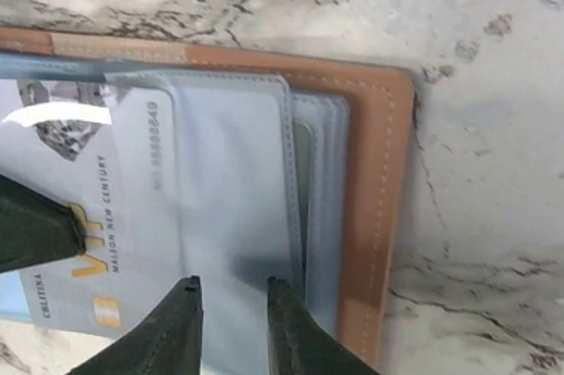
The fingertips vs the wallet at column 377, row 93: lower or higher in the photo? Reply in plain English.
In the photo, the fingertips appear lower than the wallet at column 377, row 93.
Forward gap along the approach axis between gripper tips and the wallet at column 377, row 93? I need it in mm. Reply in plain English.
Measured along the approach axis, the fingertips are short of the wallet at column 377, row 93 by 24 mm.
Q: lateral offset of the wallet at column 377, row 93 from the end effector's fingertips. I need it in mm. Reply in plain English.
With respect to the gripper tips, the lateral displacement of the wallet at column 377, row 93 is 33 mm to the right.
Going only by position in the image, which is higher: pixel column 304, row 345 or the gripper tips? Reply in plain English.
The gripper tips are higher in the image.
